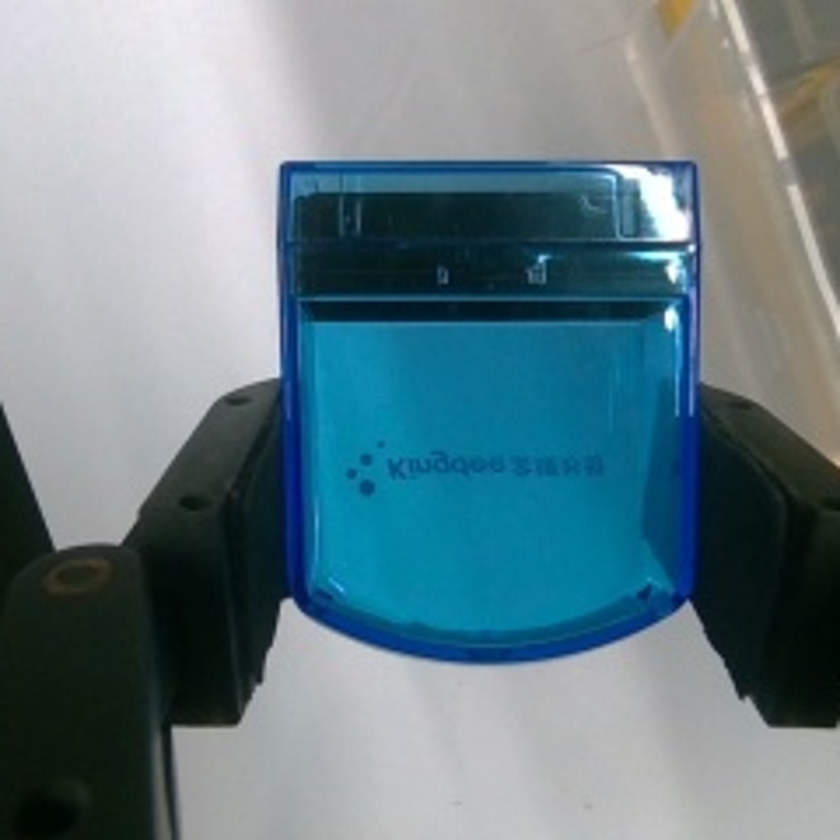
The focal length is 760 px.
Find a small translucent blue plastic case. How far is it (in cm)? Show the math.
Location: (488, 281)
Edge pixels: (490, 166), (490, 659)
Apparent size = 659 - 166 = 493 px
Real size ≈ 5.7 cm
Distance = focal length · real size / apparent size = 760 · 5.7 / 493 = 8.8 cm
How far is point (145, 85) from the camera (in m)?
0.31
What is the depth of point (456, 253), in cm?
8.7
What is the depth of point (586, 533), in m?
0.09
